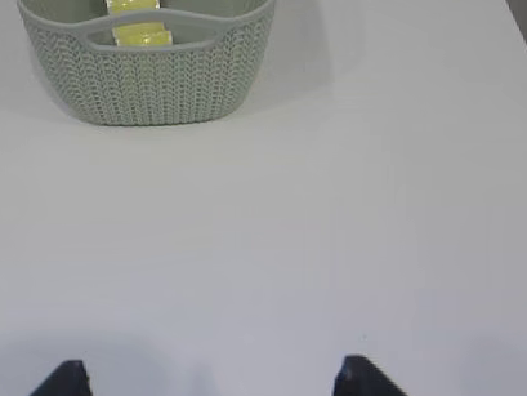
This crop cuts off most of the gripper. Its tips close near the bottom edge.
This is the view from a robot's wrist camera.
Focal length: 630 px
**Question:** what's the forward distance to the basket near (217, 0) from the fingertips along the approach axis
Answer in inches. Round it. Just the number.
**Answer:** 17

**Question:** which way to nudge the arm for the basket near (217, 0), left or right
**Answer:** right

